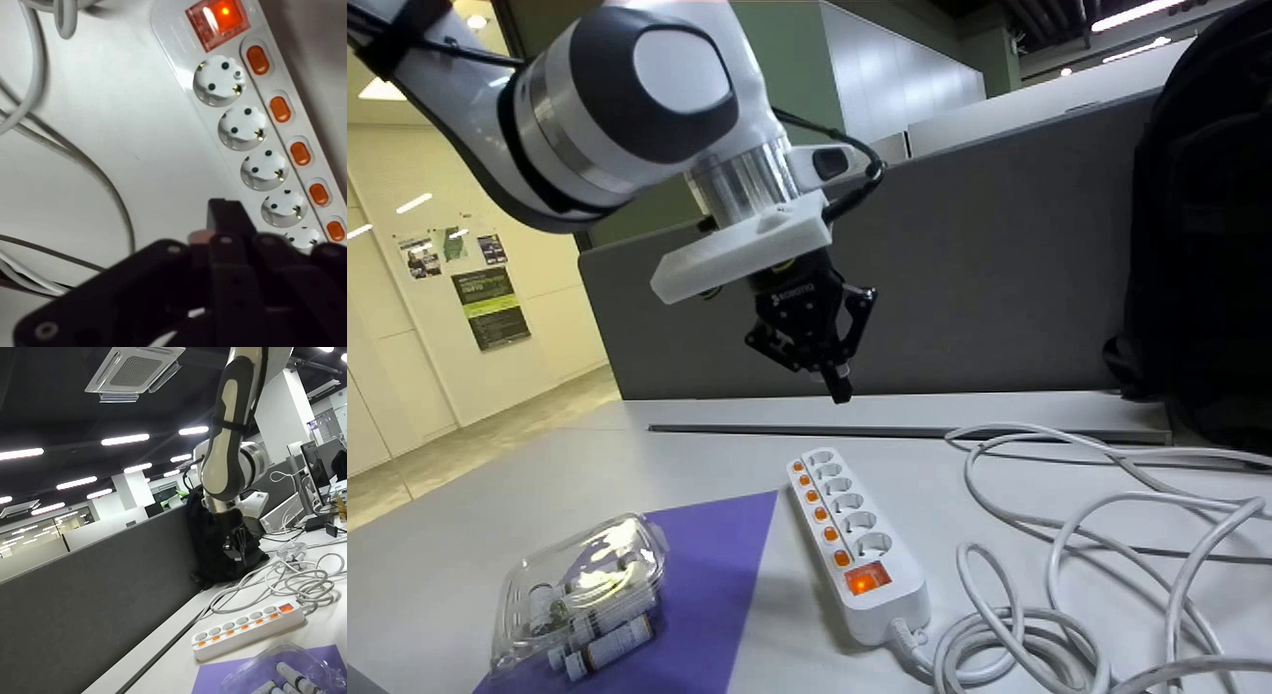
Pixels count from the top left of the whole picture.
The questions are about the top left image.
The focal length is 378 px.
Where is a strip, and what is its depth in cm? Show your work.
Position in the image: (173, 31)
Opposite edges: (214, 144), (303, 106)
Apparent span = √((303 - 214)² + (144 - 106)²) = 97 px
True span ≈ 7.3 cm
Depth = focal length · true span / apparent span = 378 · 7.3 / 97 = 28.4 cm
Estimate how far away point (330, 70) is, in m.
0.31
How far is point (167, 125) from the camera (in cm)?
34.5
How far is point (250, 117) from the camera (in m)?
0.31
